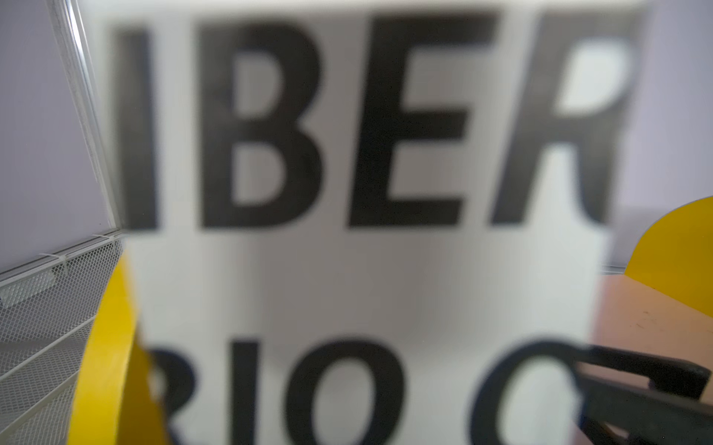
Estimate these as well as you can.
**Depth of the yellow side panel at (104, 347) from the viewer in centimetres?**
approx. 8.0 cm

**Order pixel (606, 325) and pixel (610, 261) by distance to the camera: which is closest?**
pixel (606, 325)

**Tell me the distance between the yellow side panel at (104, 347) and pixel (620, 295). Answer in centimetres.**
approx. 45.7 cm

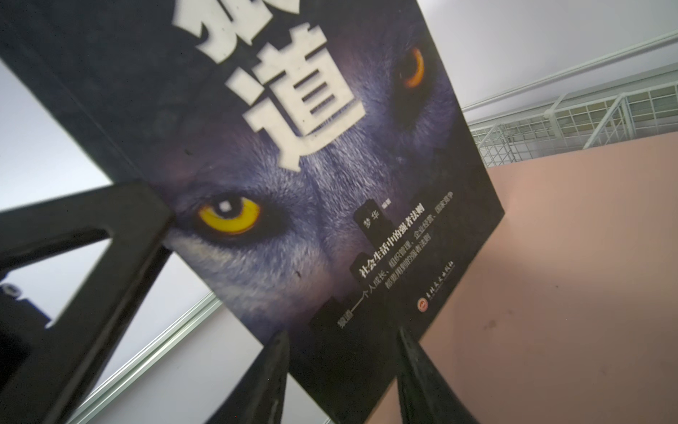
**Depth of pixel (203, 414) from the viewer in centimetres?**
approx. 51.0 cm

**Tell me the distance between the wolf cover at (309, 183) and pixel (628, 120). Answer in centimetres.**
approx. 30.3 cm

